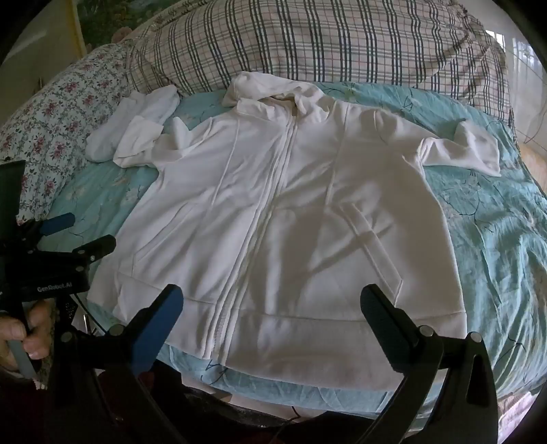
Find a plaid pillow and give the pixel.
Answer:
[308, 41]

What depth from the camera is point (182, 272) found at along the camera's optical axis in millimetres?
249

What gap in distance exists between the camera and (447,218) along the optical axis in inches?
8.23

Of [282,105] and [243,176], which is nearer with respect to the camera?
[243,176]

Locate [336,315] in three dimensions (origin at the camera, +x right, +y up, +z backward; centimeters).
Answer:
(6.0, -8.3, -17.3)

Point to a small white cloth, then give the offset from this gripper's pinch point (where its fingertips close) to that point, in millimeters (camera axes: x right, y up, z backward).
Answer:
(137,126), offset (-423, 345, -381)

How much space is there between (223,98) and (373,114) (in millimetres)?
445

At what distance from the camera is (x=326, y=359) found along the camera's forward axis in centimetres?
14.7

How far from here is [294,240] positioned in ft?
0.83

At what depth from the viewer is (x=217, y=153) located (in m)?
0.43

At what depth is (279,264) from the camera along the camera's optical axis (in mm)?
236

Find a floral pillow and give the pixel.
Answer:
[51, 120]

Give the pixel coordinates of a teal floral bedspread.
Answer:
(496, 232)

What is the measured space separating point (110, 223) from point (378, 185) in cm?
50.1

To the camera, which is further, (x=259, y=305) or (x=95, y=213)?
(x=95, y=213)

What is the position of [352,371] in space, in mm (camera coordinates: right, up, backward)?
(66, -119, -131)

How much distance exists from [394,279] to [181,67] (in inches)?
33.18

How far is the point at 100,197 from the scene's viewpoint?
0.43 meters

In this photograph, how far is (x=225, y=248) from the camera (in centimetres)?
26.5

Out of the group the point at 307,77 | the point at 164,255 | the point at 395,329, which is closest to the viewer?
the point at 395,329

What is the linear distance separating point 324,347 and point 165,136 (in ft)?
2.17
